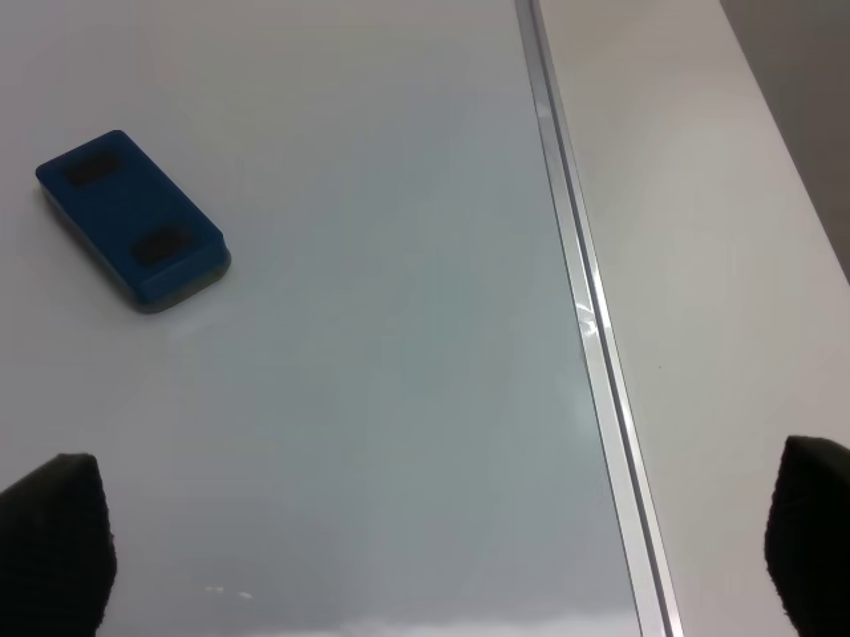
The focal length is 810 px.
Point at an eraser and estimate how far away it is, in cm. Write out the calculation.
Location: (130, 219)
Opposite edges: (91, 253), (174, 184)
Apparent size = √((174 − 91)² + (253 − 184)²) = 108 px
True size ≈ 5.7 cm
Distance = focal length × true size ÷ apparent size = 810 × 5.7 ÷ 108 = 42.8 cm
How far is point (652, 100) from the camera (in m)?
0.55
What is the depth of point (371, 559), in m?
0.35
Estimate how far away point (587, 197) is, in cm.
49.2
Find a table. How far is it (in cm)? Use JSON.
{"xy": [717, 266], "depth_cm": 46.5}
